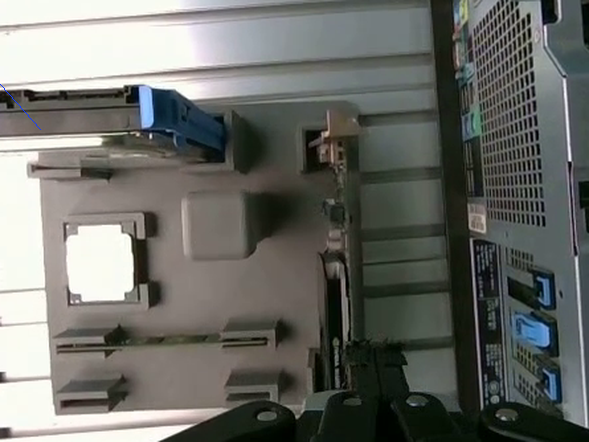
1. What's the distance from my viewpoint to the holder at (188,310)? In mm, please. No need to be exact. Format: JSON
{"value_mm": 367}
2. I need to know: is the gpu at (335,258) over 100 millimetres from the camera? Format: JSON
{"value": true}
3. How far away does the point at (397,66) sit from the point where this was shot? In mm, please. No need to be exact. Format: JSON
{"value_mm": 351}
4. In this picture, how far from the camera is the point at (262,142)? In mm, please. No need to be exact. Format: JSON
{"value_mm": 358}
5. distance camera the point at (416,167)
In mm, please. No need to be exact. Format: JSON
{"value_mm": 354}
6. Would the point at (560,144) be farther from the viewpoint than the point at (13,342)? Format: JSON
{"value": false}
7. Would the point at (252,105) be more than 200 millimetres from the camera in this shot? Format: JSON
{"value": true}
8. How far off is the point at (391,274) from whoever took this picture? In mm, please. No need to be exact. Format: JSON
{"value_mm": 361}
